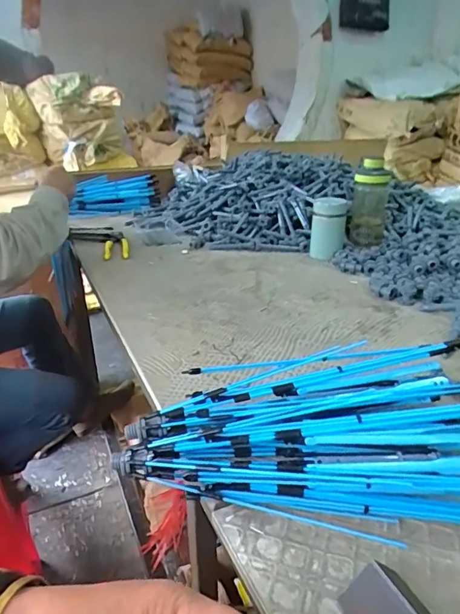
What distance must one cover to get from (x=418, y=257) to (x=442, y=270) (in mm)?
58

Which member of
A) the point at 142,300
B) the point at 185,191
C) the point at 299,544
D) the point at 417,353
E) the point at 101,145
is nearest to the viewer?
the point at 299,544

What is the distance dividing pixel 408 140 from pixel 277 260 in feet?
6.981

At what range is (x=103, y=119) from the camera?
2.149 m

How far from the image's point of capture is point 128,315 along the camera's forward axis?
66.6cm

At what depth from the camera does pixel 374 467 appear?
0.360 m

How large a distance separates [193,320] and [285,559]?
0.391 metres

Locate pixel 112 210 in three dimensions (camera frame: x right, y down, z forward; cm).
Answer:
(-32.1, -26.5, 126.5)

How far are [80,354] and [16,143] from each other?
1065 millimetres

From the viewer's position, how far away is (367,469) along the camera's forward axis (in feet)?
1.179

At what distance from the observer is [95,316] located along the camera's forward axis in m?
2.392

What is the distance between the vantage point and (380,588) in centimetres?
28.7

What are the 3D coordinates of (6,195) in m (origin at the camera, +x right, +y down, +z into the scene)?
(-1.060, -0.527, 2.187)

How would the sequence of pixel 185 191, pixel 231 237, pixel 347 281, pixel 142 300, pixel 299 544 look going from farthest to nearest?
pixel 185 191, pixel 231 237, pixel 347 281, pixel 142 300, pixel 299 544

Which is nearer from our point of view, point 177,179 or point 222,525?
point 222,525

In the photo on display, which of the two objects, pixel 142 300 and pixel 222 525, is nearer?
pixel 222 525

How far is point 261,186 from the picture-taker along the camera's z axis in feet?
3.555

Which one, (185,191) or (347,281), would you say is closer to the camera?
(347,281)

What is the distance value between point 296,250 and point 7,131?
157.7 cm

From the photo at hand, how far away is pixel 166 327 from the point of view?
653 mm

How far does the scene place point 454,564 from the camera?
32.6 centimetres

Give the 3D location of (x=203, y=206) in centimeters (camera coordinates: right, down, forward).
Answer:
(-6.2, -23.7, 109.0)

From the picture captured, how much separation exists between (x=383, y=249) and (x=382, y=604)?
70.5 centimetres
